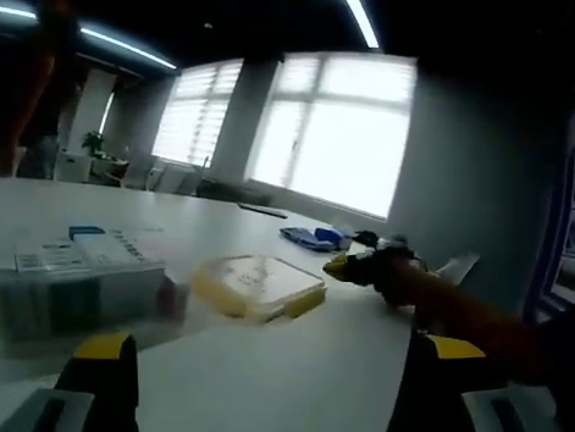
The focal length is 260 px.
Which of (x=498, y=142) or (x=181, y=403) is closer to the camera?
(x=181, y=403)

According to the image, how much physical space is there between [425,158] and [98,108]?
262.78 inches

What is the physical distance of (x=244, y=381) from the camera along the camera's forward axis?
0.194 meters

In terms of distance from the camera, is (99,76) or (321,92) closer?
(321,92)

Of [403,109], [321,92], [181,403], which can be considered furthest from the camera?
[321,92]

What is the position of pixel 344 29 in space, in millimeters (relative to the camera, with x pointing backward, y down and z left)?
(-2450, -2228, -696)

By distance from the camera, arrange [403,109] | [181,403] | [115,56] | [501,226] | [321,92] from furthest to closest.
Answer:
[115,56]
[321,92]
[403,109]
[501,226]
[181,403]

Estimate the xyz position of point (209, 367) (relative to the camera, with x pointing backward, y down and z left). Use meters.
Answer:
(-0.198, 0.138, 0.070)

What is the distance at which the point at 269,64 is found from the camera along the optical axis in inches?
122.92

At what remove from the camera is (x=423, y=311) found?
41.8 centimetres

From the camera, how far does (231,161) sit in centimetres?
330.5

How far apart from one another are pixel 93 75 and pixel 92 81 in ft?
0.500

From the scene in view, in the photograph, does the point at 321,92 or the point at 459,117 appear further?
the point at 321,92

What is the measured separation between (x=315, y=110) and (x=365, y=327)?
277.7 centimetres

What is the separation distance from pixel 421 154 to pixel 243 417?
249.0cm

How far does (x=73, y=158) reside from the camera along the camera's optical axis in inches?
88.79

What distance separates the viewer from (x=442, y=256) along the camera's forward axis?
6.566 ft

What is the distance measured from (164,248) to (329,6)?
9.698ft

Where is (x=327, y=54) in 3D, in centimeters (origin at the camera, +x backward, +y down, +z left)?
(-270.8, -199.2, -50.3)

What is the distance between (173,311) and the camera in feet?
0.879

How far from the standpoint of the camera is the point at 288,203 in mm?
2855

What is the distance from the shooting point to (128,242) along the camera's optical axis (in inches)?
10.56

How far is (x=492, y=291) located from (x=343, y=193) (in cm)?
177.6
